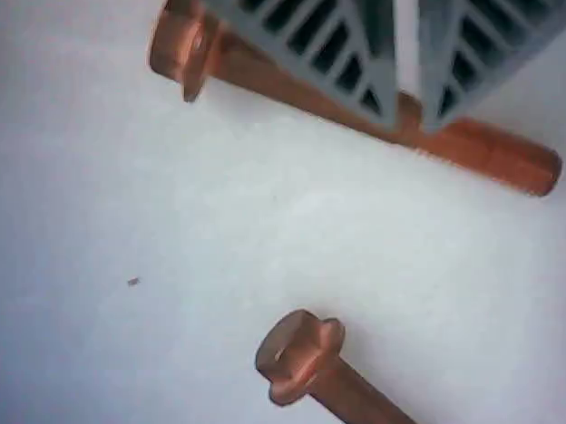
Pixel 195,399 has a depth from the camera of 6.3in.
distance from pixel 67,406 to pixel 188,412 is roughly 1.9in
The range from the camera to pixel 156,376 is 6.5in.
